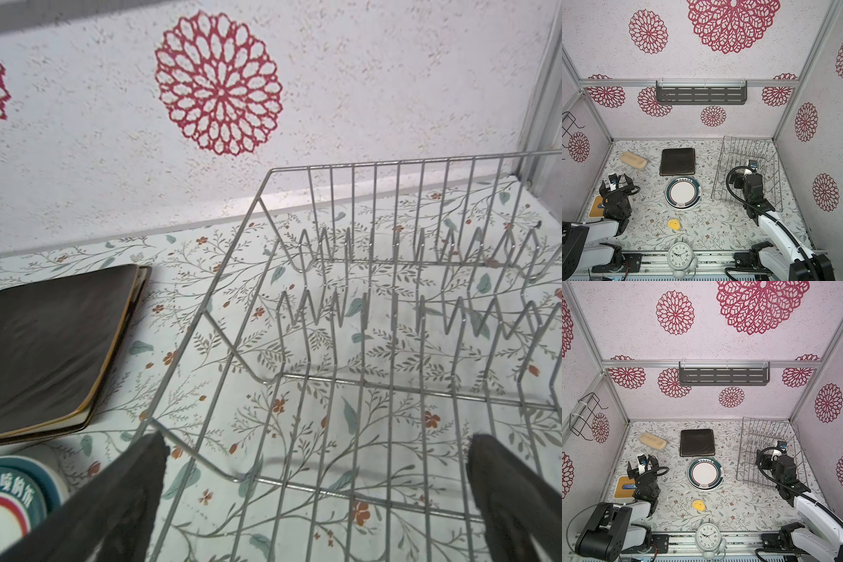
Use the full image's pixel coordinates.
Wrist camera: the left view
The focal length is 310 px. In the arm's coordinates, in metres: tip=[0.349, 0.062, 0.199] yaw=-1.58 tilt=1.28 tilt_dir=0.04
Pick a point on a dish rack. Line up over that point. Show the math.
Dish rack: pixel (408, 316)
Where the gripper would land: (360, 552)
Offset right in the image ≈ 0.072 m
Offset up in the image ≈ 0.188 m
Image right, in the arm's axes = (cos(yaw), sin(yaw)) = (cos(-1.58), sin(-1.58)) = (-0.009, -1.000)
Image up, in the arm's axes = (-sin(yaw), cos(yaw)) = (1.000, -0.009)
Move = offset right × image right + offset up × image up = 0.072 × (-0.009, -1.000) + 0.188 × (1.000, -0.009) = (0.187, -0.074) m
Target = tip + move = (0.349, 0.062) + (0.187, -0.074) = (0.536, -0.012) m
Distance to move = √(0.187² + (-0.074)²) = 0.201 m
Lined up to begin with (within 0.02 m)? 0.201 ≥ 0.02, so no
